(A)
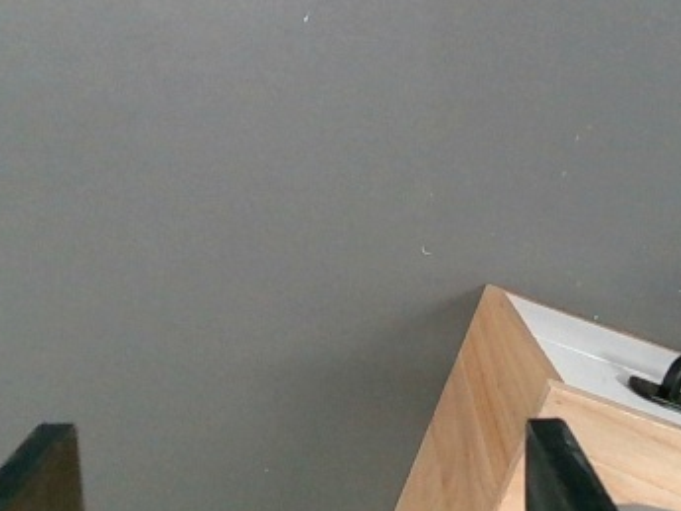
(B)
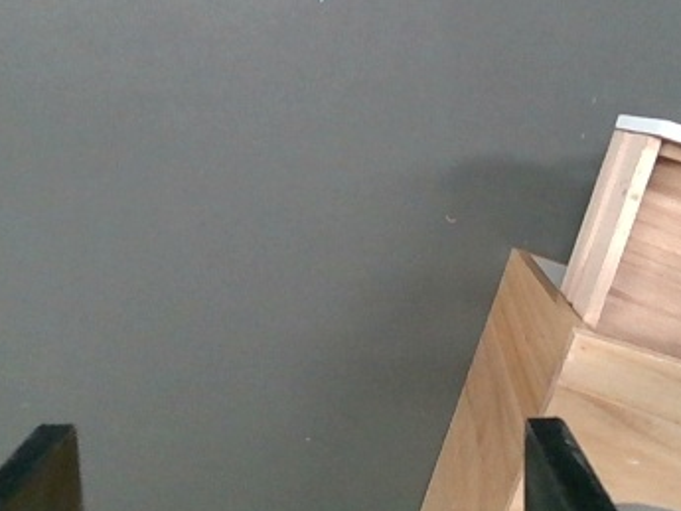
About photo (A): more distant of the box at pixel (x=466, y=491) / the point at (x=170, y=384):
The point at (x=170, y=384)
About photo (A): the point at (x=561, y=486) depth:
0.127 m
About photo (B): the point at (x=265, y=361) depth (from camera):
0.662 m
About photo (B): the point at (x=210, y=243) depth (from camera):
0.639 m
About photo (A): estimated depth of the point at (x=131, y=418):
0.648 m
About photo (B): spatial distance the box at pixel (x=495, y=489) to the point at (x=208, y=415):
0.287 m
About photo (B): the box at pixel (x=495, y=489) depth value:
0.480 m
